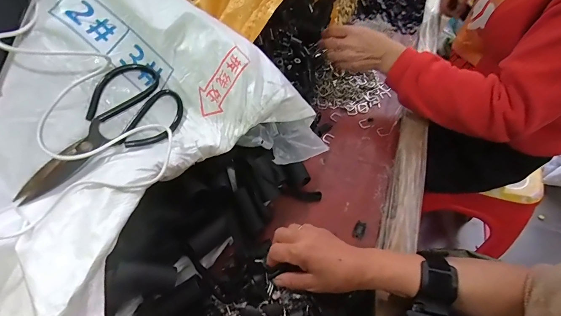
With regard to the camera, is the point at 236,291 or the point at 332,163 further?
the point at 332,163

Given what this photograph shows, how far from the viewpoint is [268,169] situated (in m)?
0.44

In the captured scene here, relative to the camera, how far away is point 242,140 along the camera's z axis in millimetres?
424

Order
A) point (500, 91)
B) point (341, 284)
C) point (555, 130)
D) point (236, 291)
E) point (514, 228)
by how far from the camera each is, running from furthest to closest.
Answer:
1. point (514, 228)
2. point (555, 130)
3. point (500, 91)
4. point (236, 291)
5. point (341, 284)

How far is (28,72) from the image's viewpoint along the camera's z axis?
33.9 cm

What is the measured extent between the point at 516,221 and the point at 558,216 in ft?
2.31

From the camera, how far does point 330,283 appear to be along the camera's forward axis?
0.34 meters

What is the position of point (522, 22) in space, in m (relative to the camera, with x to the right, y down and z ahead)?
(0.335, -0.188, 0.437)

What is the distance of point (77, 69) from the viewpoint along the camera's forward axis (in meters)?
0.37

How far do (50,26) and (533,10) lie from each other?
61.3 cm

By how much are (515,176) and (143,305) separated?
2.375 feet

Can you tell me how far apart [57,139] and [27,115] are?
0.118ft

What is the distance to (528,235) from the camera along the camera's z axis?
4.080 feet

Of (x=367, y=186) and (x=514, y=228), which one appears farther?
(x=514, y=228)

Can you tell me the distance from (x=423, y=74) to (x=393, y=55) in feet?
0.19

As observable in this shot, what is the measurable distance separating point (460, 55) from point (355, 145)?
30.5 centimetres

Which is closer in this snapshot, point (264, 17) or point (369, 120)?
point (264, 17)

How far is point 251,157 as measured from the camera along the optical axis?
0.43m

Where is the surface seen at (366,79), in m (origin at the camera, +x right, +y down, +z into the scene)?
(0.171, -0.157, 0.629)

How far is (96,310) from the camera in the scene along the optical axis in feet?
0.92

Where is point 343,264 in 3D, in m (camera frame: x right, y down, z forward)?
(0.067, 0.113, 0.335)

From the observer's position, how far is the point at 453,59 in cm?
65.5

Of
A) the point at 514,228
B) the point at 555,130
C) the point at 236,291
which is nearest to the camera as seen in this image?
the point at 236,291
